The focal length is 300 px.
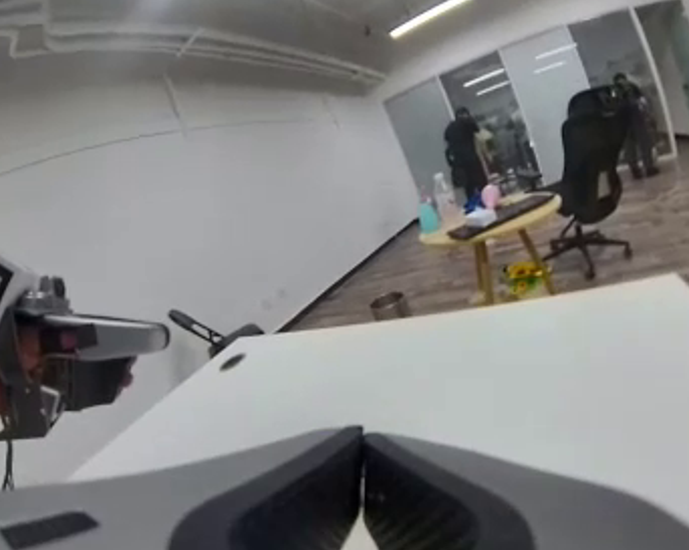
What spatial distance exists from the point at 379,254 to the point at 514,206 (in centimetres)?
341.6

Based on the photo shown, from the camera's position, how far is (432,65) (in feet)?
14.217

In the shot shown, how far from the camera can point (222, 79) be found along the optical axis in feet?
9.282

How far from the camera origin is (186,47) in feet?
6.704

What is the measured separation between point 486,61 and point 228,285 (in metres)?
4.912

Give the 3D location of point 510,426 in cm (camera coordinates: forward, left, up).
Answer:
(23.1, -14.7, -13.5)

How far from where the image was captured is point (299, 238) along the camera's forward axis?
337.0cm

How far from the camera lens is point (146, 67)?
7.233 ft

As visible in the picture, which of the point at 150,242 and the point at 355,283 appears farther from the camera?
the point at 355,283

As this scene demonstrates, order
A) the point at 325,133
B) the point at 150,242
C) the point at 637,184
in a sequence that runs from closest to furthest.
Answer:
1. the point at 150,242
2. the point at 637,184
3. the point at 325,133

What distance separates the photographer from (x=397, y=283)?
3.012 m

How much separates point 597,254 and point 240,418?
238.8 centimetres

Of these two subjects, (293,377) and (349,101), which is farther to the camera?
(349,101)

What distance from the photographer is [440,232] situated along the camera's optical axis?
1.161 m

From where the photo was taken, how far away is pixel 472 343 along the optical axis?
36.6 centimetres

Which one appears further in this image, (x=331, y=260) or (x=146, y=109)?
(x=331, y=260)

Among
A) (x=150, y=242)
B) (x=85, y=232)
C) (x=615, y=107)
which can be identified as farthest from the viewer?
(x=150, y=242)

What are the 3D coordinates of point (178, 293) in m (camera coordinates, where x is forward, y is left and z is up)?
(2.280, 1.335, -0.144)

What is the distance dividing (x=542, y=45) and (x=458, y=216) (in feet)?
15.111

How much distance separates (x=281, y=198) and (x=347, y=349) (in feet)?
9.827

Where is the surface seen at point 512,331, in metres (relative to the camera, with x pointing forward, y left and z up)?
(0.349, -0.213, -0.072)

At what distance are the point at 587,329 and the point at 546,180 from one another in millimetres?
5193

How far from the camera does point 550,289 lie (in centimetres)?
117.4
